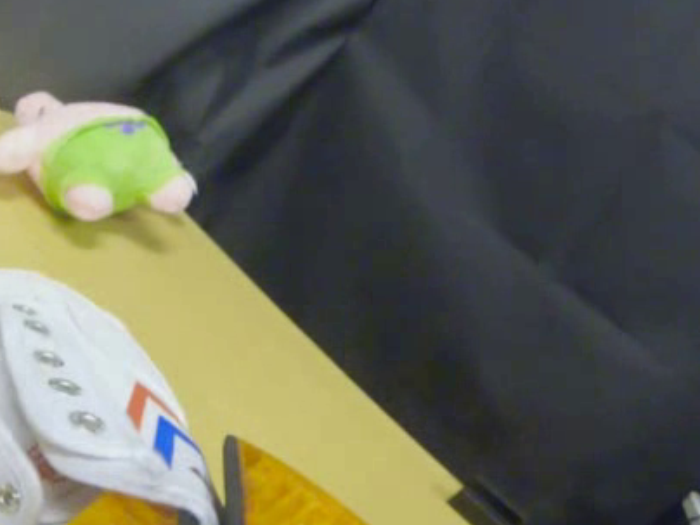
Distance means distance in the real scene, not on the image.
I'd like to know the distance between point (657, 115) and point (550, 212). 0.268 m
how far away is point (297, 196) from the camera in this shot 1.037 m
Point (657, 115) farther than point (106, 250) by? 0.341 m
How far apart are point (512, 205) and point (486, 85) in real space, point to point? 0.237 m
